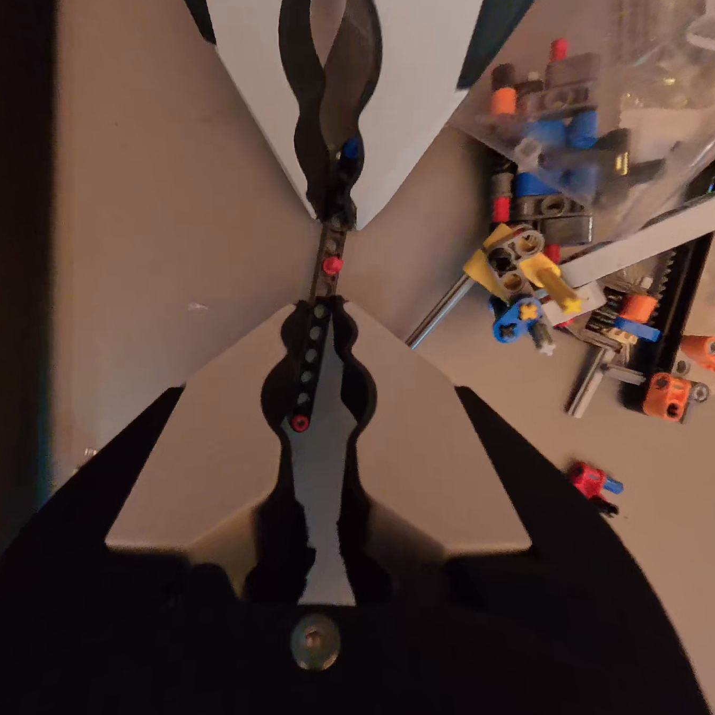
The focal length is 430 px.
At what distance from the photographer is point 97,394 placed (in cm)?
15.7

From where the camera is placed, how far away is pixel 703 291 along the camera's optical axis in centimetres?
17.0

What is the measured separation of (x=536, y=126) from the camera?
0.477 ft

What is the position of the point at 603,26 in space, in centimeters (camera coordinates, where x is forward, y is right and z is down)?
(16.2, 8.9, -12.1)

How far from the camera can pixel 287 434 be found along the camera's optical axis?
163mm

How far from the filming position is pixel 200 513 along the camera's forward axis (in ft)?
0.217

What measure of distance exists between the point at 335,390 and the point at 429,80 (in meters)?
0.104

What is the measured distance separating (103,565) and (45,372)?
13.2 centimetres

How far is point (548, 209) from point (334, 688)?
0.483 feet

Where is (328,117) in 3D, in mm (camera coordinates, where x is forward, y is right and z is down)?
(159, -12, -91)

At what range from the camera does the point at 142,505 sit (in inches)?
2.62

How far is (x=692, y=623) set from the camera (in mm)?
176

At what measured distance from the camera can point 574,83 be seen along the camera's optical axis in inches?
5.64

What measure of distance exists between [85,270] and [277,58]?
0.358 ft

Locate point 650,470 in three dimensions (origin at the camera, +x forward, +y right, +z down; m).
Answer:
(0.173, 0.108, 0.042)

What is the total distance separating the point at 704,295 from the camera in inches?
6.70

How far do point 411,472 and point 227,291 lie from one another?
11.2 cm

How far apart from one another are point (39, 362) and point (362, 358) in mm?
131
